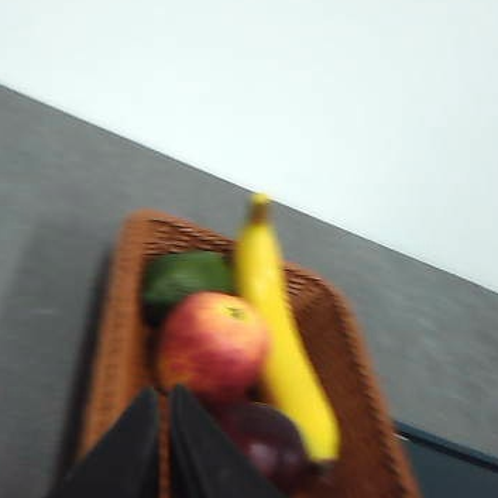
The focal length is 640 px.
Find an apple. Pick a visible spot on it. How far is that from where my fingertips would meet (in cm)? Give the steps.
Where the fingertips would meet: at (169, 405), depth: about 12.3 cm
Apple: at (213, 343), depth: about 38.0 cm
Ahead = object depth - fingertip depth = 38.0 - 12.3 = 25.7 cm
Right of the fingertips: about 2.8 cm
Down from the fingertips: about 2.5 cm
Straight-line distance = sqrt(ahead^2 + right^2 + down^2) = sqrt(25.7^2 + 2.8^2 + 2.5^2) = 26.0 cm
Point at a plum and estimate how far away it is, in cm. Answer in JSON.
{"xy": [267, 442], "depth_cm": 33.2}
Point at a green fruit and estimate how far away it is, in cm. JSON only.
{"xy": [186, 278], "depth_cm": 44.3}
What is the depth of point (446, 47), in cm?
69.3
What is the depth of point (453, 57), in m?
0.699
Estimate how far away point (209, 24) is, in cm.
68.5
